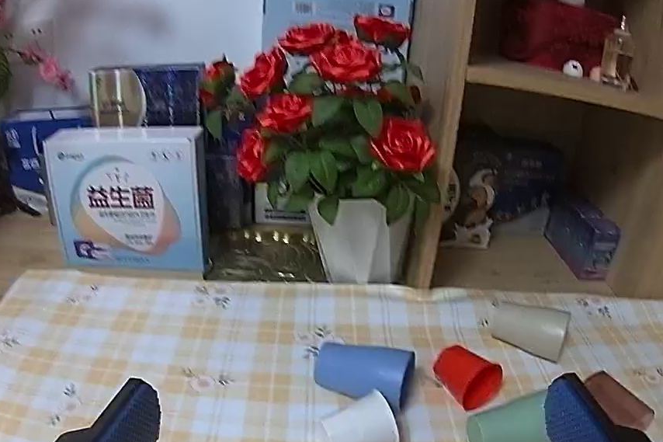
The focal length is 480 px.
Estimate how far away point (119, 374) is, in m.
0.52
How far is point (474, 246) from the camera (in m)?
0.93
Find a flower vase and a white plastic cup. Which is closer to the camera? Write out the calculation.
Flower vase: at (362, 249), depth ≈ 69.2 cm
White plastic cup: at (362, 429), depth ≈ 43.7 cm
Depths: 43.7 < 69.2
Answer: white plastic cup
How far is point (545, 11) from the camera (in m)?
0.71
